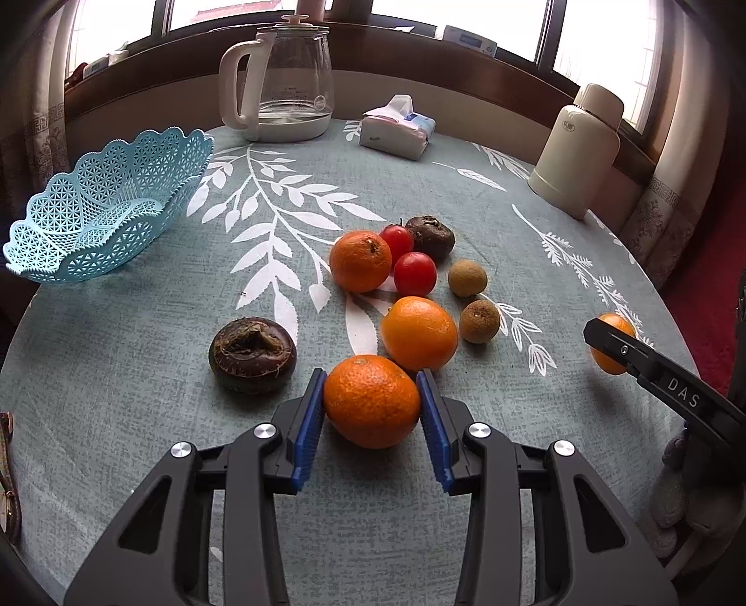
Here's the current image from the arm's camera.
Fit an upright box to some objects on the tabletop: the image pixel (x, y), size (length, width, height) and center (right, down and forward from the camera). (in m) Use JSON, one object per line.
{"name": "dark brown water chestnut", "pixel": [250, 355], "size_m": [0.041, 0.034, 0.027], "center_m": [-0.056, 0.025, 0.125]}

